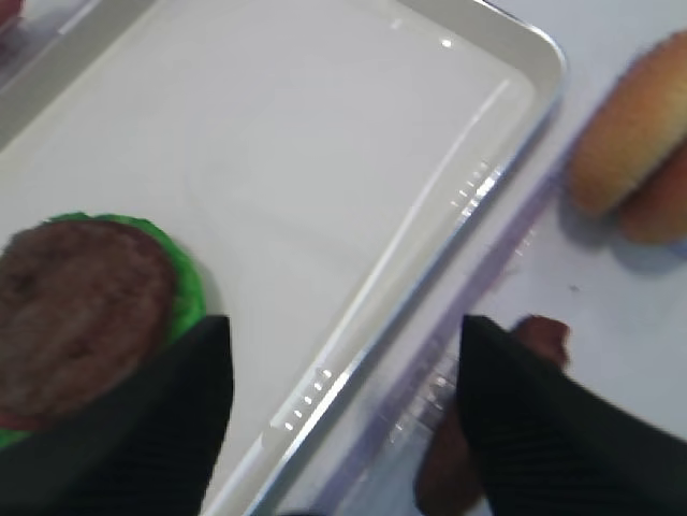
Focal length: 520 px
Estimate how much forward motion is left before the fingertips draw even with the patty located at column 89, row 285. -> around 0.109 m
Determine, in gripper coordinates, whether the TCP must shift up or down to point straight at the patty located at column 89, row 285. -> down
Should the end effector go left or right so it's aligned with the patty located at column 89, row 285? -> left
